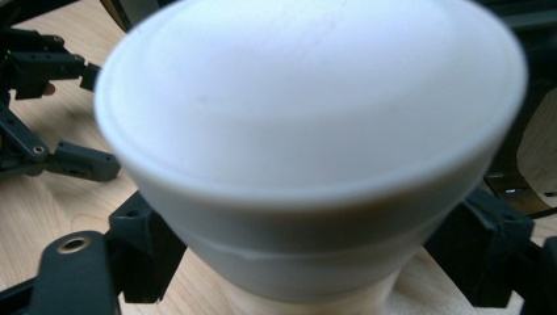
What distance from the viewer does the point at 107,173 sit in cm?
15.6

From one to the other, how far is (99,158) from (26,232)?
0.179ft

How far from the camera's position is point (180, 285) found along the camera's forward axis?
122mm

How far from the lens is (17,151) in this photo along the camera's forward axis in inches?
5.44

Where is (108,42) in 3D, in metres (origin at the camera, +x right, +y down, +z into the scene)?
(-0.198, -0.134, 0.330)

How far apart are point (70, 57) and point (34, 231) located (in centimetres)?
12.6

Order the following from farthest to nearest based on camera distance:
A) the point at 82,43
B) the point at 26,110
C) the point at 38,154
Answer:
1. the point at 82,43
2. the point at 26,110
3. the point at 38,154

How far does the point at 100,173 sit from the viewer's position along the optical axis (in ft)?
0.507

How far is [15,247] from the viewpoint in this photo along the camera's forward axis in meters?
0.145

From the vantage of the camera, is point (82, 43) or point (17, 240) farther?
point (82, 43)

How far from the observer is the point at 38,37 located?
0.193m

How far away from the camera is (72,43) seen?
338mm

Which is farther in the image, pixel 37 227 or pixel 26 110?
pixel 26 110

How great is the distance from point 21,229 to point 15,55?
106 millimetres

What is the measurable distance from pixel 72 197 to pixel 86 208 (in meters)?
0.014

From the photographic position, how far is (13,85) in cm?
17.8

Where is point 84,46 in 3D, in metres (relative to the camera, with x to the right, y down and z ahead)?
(-0.225, -0.129, 0.330)

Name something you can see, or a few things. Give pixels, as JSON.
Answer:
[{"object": "white lid", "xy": [309, 131]}]
